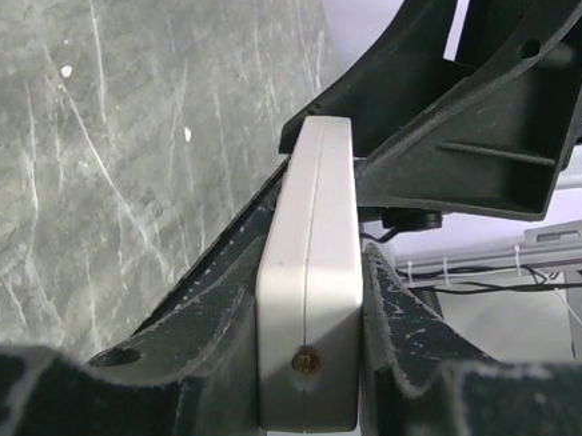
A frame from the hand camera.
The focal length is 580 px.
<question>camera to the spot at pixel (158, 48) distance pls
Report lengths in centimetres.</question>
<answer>36.6 centimetres.</answer>
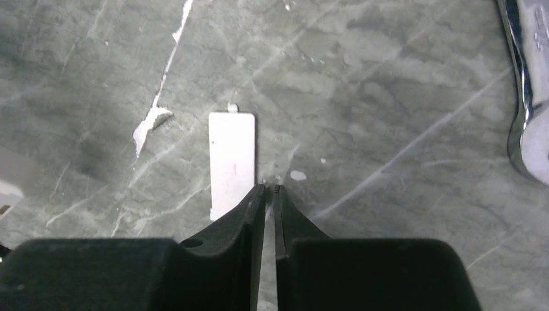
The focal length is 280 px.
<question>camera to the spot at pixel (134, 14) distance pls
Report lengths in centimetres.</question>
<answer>13.6 centimetres.</answer>
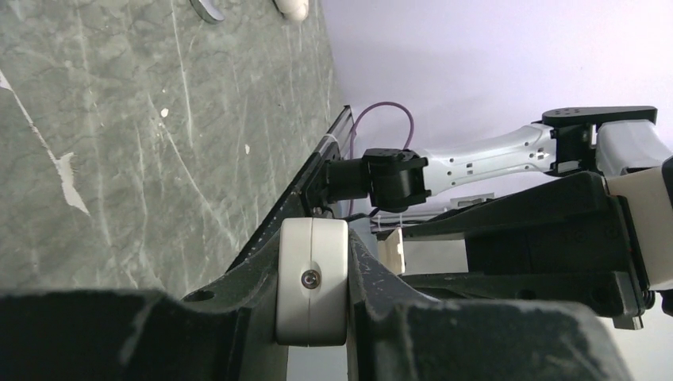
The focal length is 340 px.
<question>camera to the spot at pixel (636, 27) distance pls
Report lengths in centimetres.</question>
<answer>58.6 centimetres.</answer>
